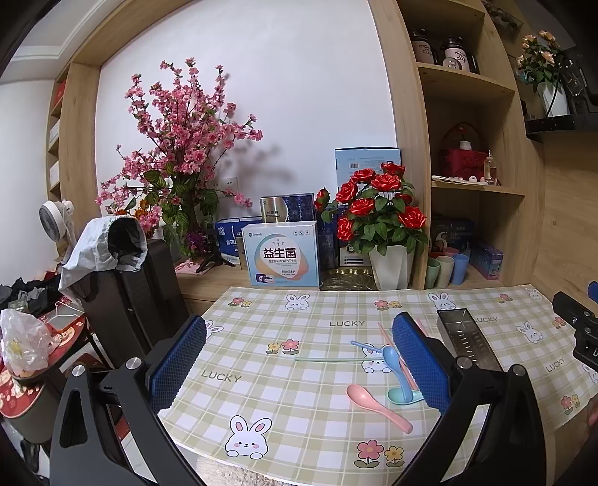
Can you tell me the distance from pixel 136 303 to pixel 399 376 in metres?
0.77

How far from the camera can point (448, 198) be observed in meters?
0.85

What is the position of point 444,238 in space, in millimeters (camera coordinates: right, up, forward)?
(589, 40, 789)

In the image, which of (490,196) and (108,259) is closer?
(108,259)

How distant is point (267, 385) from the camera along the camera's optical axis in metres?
0.40

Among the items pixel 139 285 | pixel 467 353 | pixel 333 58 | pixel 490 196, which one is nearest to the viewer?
pixel 467 353

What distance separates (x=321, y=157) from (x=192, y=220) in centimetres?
69.2

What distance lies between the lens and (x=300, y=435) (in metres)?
0.28

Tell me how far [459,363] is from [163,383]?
0.364 ft

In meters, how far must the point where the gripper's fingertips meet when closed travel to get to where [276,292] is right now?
0.66

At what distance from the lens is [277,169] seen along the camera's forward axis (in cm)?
102.0

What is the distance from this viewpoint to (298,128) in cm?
93.6

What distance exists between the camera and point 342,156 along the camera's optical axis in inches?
33.76

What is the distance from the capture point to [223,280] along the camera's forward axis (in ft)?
3.20

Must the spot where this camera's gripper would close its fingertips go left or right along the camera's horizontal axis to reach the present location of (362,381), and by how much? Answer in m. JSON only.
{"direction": "right", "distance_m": 0.127}

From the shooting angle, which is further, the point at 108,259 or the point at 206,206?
the point at 206,206

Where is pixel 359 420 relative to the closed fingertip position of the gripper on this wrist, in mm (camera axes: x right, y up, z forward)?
(105, -256, 168)

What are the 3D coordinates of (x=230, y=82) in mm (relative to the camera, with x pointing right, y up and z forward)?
(-338, 845, 908)

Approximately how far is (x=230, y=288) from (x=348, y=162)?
672mm

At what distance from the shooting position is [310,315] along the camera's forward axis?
0.63 meters

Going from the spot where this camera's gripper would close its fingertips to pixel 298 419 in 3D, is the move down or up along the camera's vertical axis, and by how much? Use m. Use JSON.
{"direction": "down", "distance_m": 0.258}

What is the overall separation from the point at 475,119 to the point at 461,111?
0.08 m

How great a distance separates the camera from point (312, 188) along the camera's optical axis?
3.336 ft

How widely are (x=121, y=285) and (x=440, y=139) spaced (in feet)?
4.32

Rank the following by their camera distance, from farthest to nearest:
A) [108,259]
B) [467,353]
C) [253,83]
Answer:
[253,83] → [108,259] → [467,353]

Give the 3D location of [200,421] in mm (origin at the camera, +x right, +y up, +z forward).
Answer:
(-175, -313, 301)

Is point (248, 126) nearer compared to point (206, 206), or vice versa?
point (248, 126)
